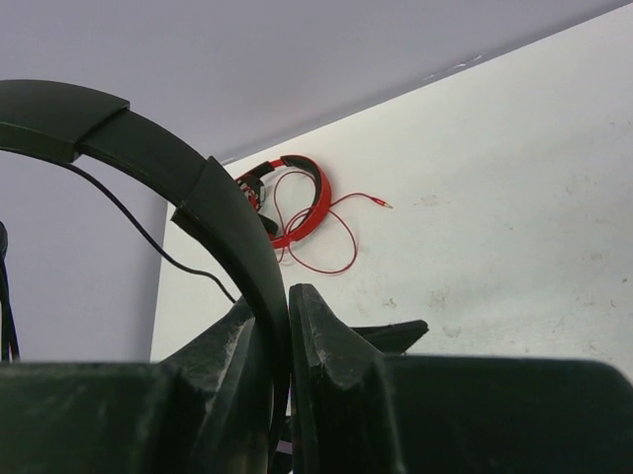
Question: Guess how far the spot at 569,344 is from the lens. Give it in inches.
Answer: 19.4 inches

Question: Guess how far the spot at 309,221 is from the lens. Give it in inches.
Answer: 27.6 inches

Question: Guess how far the spot at 543,247 is from the lens. Give it in inches.
Answer: 21.3 inches

Question: Guess how far the spot at 510,165 is from the lens. Give it in inches.
Answer: 23.4 inches

Question: Guess how far the spot at 88,234 is from the lens. Give it in inches.
Answer: 32.4 inches

